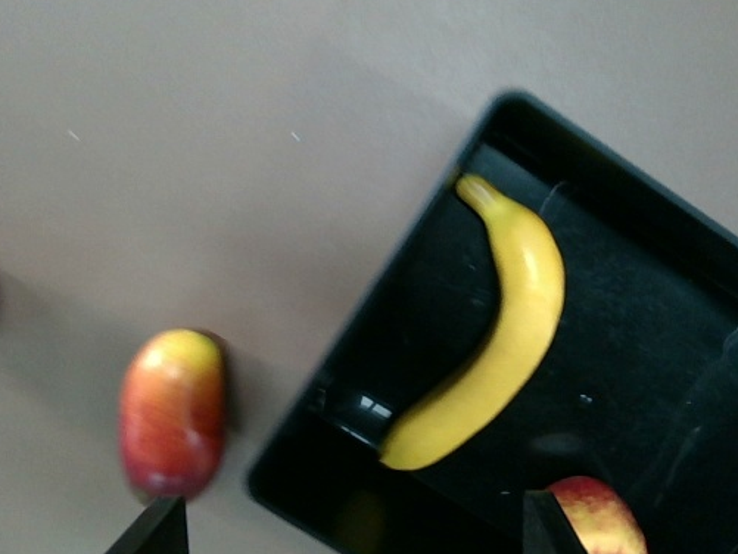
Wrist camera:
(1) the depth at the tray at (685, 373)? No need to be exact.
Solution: The scene depth at the tray at (685, 373) is 36 centimetres.
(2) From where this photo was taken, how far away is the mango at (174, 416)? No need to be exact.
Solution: Along the camera's viewing axis, the mango at (174, 416) is 35 centimetres out.
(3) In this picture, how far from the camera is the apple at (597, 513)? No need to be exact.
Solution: In camera coordinates, the apple at (597, 513) has a depth of 33 centimetres.
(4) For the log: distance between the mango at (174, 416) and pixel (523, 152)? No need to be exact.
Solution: Straight-line distance, the mango at (174, 416) to pixel (523, 152): 27 centimetres.
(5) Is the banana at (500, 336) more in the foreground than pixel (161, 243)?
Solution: Yes.
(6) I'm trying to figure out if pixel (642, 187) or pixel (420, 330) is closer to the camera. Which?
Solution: The nearer to the camera, of pixel (642, 187) and pixel (420, 330), is pixel (642, 187).
